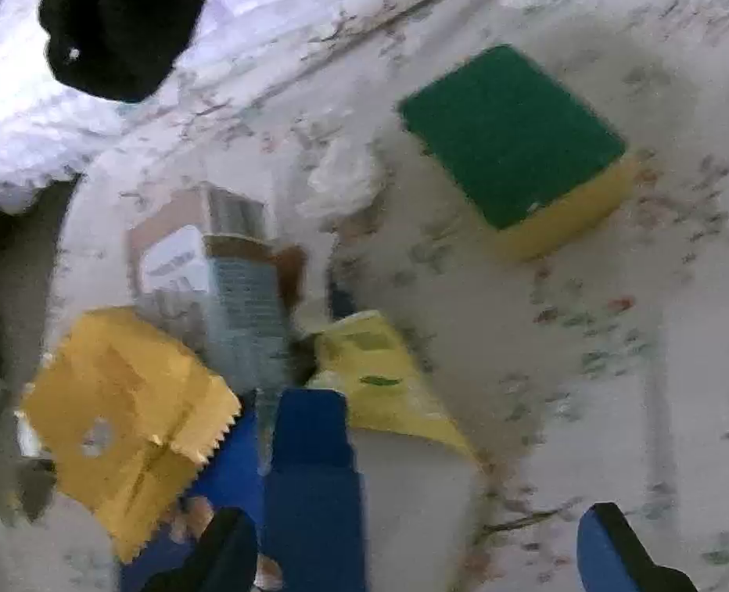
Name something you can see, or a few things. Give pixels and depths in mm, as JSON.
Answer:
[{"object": "blue box", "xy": [310, 525], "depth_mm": 136}, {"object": "carton", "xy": [208, 274], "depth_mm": 173}]

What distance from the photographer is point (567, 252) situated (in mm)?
190

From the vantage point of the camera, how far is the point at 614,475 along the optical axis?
0.150 metres

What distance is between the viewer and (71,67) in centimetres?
42.3

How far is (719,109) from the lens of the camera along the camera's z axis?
0.579 feet

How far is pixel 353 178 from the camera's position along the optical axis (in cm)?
25.1

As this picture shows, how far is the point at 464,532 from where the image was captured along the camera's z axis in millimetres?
168

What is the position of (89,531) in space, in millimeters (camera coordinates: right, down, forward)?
(-179, 144, 282)

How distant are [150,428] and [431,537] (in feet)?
0.349

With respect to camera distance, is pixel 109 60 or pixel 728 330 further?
pixel 109 60

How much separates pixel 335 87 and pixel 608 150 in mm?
177

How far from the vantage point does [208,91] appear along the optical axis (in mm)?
332

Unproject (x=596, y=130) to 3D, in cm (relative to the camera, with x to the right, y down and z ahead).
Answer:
(8.1, -6.0, 17.0)

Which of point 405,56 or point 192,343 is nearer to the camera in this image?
point 192,343

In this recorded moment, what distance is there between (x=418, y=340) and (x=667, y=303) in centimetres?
9.7

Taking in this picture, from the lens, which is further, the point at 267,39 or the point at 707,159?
the point at 267,39

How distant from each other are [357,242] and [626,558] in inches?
7.60

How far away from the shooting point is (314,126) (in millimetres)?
296
